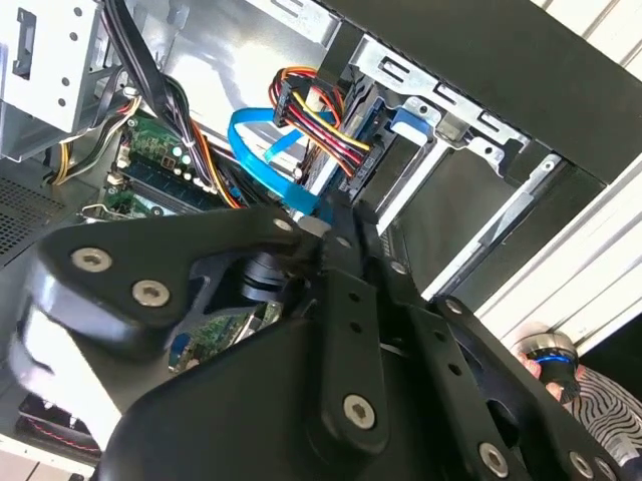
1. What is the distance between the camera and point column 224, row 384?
67 millimetres
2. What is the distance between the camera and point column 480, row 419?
77 millimetres
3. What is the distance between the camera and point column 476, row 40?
142 millimetres
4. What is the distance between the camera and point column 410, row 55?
147 millimetres
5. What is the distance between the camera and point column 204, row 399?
63 millimetres
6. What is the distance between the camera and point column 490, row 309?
431 millimetres
